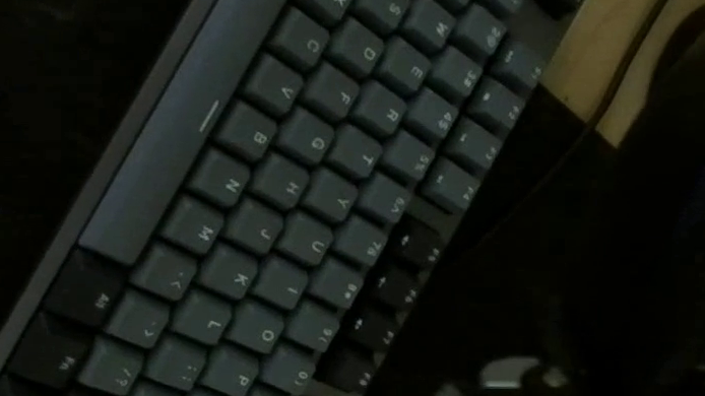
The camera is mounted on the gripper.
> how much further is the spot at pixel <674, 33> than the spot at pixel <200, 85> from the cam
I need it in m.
0.100 m
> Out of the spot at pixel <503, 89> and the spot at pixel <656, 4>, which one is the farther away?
the spot at pixel <656, 4>
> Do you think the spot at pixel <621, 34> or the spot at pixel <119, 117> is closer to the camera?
the spot at pixel <119, 117>
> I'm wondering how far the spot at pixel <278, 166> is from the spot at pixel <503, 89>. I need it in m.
0.097 m
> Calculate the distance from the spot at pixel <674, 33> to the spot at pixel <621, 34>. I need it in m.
0.036 m
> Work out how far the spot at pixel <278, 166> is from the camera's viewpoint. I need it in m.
0.287 m
